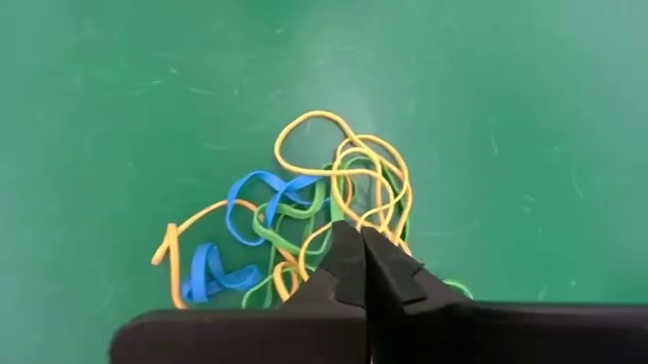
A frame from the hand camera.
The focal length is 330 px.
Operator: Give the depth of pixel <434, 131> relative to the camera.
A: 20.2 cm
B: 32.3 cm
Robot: A
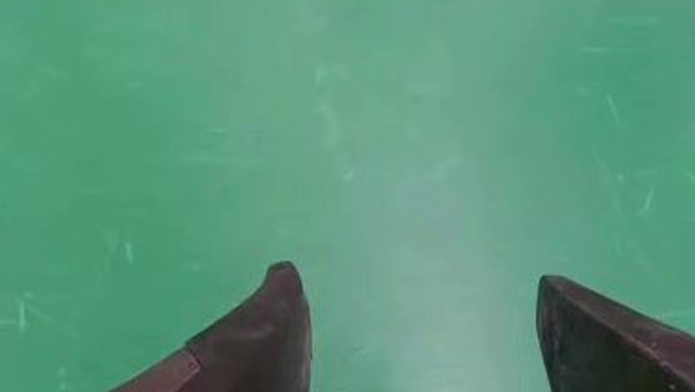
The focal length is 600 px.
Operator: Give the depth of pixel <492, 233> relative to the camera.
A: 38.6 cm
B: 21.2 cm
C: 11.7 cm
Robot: B
